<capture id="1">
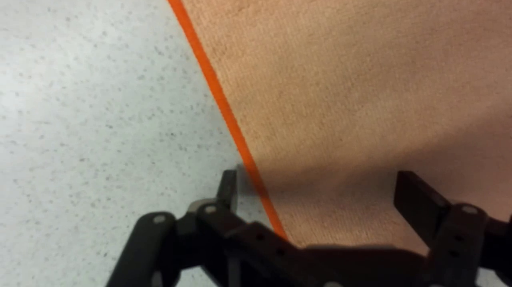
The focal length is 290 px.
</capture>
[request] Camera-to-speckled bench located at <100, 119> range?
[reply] 15.9 centimeters.
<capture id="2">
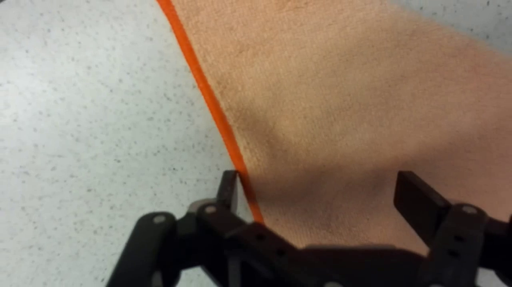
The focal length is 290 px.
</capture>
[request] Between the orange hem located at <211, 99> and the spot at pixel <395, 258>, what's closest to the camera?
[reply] The spot at pixel <395, 258>.
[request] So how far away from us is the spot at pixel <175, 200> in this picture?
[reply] 18.5 centimeters.
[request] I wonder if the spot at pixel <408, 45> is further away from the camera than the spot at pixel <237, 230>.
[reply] Yes.
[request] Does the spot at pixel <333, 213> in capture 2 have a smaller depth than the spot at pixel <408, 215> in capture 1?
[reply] No.
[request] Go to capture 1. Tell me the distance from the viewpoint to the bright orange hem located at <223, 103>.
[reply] 15.5 centimeters.
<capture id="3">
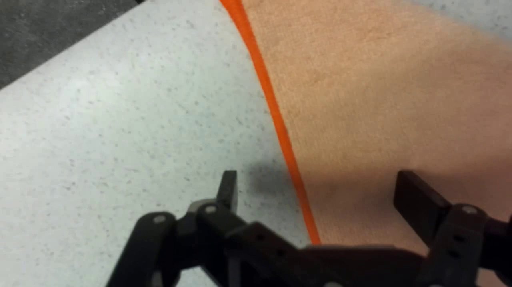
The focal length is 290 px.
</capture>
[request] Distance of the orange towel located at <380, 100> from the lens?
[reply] 16.0 centimeters.
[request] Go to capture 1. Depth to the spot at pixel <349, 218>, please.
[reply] 17.7 centimeters.
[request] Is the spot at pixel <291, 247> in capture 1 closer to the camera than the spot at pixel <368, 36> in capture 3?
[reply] Yes.
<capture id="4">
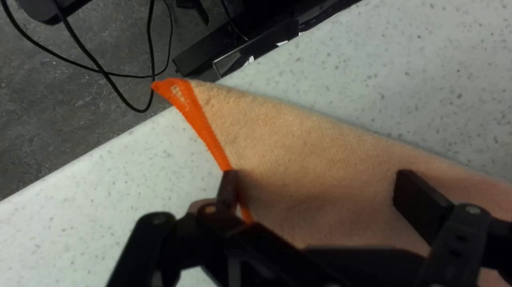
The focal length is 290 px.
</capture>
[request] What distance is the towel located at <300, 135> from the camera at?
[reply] 15.7 centimeters.
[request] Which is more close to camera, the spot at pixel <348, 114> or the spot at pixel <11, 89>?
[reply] The spot at pixel <348, 114>.
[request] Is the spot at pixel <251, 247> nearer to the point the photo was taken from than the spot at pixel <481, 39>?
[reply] Yes.
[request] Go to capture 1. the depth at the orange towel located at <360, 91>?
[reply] 15.2 centimeters.
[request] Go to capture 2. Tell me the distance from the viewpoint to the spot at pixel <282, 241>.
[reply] 9.1 centimeters.
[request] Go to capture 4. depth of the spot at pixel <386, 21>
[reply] 15.6 centimeters.
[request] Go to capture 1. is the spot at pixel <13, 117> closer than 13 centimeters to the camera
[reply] No.
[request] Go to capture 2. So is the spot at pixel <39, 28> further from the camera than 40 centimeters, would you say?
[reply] No.
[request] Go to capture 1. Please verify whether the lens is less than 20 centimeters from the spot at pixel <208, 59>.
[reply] Yes.
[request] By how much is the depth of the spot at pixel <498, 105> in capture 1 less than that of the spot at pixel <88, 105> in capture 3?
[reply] 2.7 centimeters.
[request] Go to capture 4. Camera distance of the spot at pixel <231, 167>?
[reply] 15.9 centimeters.
